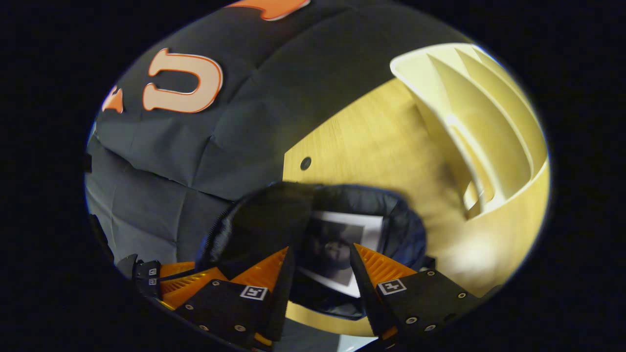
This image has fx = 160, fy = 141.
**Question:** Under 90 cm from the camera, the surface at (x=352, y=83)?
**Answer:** Yes

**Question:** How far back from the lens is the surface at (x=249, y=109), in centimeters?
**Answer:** 40.3 cm

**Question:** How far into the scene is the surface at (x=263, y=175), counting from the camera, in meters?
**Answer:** 0.729 m

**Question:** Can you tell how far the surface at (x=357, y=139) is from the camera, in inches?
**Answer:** 15.3 in

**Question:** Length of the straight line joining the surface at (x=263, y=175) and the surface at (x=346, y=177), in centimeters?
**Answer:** 47.4 cm

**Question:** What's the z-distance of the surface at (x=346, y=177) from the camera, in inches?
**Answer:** 15.1 in

